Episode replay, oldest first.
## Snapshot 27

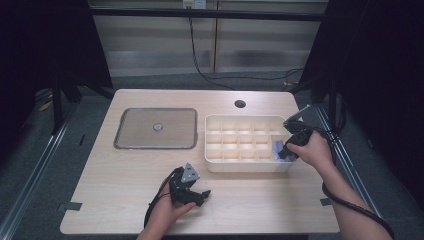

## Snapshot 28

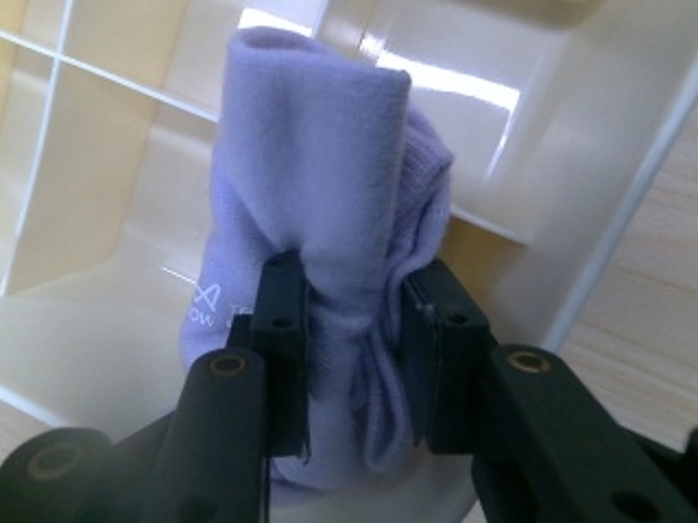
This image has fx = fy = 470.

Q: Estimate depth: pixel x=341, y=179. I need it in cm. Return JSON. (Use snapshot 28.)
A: {"result_cm": 8.7}
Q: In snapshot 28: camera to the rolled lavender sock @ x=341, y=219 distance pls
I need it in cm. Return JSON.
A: {"result_cm": 8.9}
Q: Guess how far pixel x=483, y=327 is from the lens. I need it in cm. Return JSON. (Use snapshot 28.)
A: {"result_cm": 7.6}
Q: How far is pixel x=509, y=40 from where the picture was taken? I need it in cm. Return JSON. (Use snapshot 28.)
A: {"result_cm": 13.6}
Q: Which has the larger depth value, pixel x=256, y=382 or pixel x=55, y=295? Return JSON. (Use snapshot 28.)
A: {"result": "pixel x=55, y=295"}
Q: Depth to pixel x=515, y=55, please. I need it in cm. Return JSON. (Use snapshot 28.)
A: {"result_cm": 13.7}
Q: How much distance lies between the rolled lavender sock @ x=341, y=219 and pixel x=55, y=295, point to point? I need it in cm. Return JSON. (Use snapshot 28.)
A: {"result_cm": 9.3}
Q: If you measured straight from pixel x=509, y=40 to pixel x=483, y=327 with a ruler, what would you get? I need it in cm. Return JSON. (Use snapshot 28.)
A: {"result_cm": 9.7}
